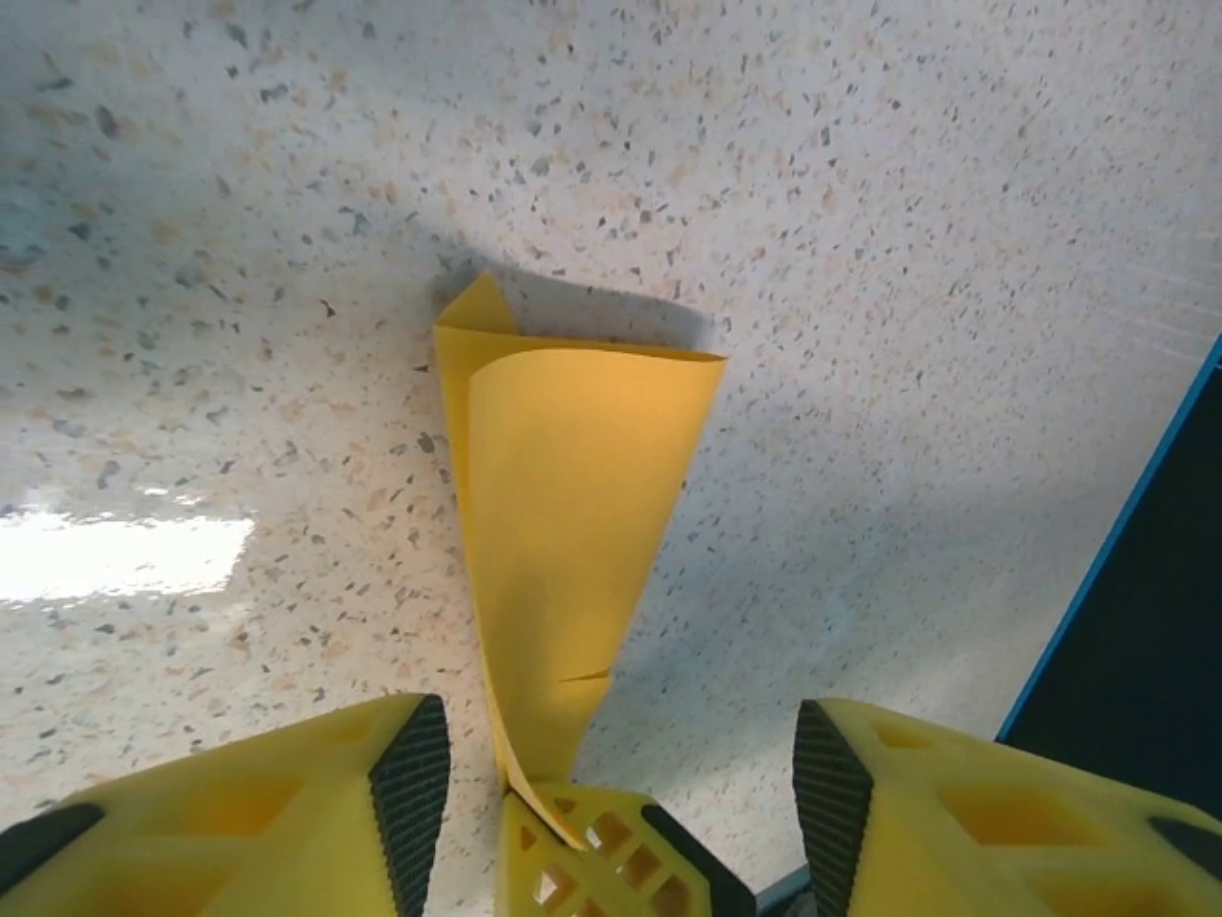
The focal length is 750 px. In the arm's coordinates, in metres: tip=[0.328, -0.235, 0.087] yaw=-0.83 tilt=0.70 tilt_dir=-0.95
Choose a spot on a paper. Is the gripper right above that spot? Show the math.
Paper: at (575, 434)
Spot straight below the gripper: (367, 473)
Error right in the picture ≈ 0.044 m
Error up in the picture ≈ -0.004 m
Picture right, in the arm's axes = (cos(yaw), sin(yaw)) = (cos(-0.83), sin(-0.83)) = (0.675, -0.738)
Picture up, in the arm's axes = (-sin(yaw), cos(yaw)) = (0.738, 0.675)
Move = error right · picture right + error up · picture up = 0.044 · (0.675, -0.738) + (-0.004) · (0.738, 0.675) = (0.027, -0.035) m
New position = tip + move = (0.328, -0.235) + (0.027, -0.035) = (0.355, -0.270) m
Length of the move = √(0.027² + (-0.035)²) = 0.044 m
Lined up (within 0.02 m)? 0.044 ≥ 0.02, so no
